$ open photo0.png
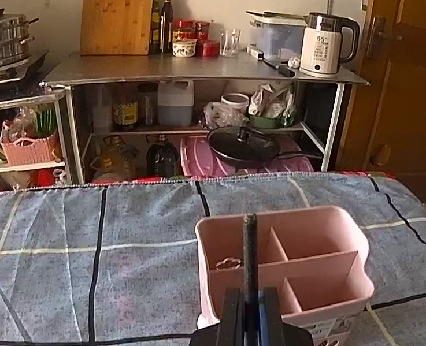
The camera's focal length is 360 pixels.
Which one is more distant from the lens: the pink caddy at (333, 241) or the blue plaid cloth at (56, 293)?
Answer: the blue plaid cloth
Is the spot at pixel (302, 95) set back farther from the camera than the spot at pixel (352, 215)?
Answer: yes
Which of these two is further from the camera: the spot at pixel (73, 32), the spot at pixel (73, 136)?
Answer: the spot at pixel (73, 32)
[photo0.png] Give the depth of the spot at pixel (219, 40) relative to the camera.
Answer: ~1.49 meters
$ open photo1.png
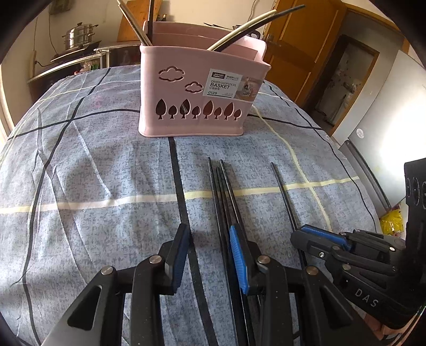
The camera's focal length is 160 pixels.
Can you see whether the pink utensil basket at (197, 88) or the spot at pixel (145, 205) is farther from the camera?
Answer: the pink utensil basket at (197, 88)
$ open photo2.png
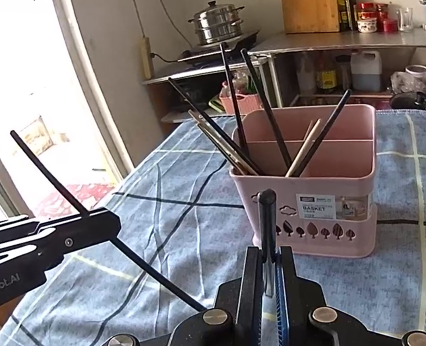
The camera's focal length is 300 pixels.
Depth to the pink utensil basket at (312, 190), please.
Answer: ~0.28 meters
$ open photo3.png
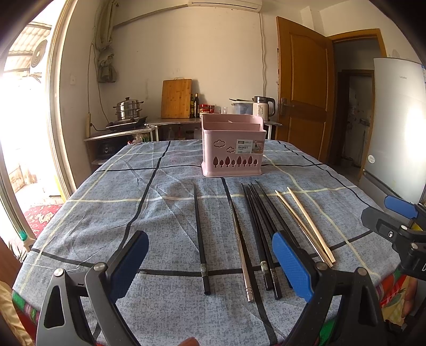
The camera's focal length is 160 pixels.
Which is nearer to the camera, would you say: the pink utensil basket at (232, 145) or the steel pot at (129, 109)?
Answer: the pink utensil basket
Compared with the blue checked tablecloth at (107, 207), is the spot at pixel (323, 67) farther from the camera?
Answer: yes
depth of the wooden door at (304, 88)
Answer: ~1.26 meters
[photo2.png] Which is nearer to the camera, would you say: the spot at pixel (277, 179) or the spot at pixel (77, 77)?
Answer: the spot at pixel (277, 179)
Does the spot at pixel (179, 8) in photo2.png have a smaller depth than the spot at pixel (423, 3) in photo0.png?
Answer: no
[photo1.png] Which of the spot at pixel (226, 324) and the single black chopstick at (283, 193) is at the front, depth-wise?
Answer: the spot at pixel (226, 324)
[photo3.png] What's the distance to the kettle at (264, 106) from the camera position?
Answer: ~1.26 meters
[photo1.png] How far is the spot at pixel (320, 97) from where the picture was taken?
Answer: ~2.34 meters
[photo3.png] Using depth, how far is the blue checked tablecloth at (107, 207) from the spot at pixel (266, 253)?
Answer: ~0.29 meters
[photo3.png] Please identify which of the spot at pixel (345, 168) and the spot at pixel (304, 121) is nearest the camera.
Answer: the spot at pixel (304, 121)
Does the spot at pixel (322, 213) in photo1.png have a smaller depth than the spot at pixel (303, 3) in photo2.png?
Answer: yes
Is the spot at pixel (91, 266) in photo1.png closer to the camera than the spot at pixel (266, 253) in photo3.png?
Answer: yes
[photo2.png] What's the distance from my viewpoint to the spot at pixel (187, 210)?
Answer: ~0.48 meters
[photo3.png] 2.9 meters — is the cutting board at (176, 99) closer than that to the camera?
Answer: yes
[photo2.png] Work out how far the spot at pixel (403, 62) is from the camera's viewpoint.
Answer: ~1.32 meters
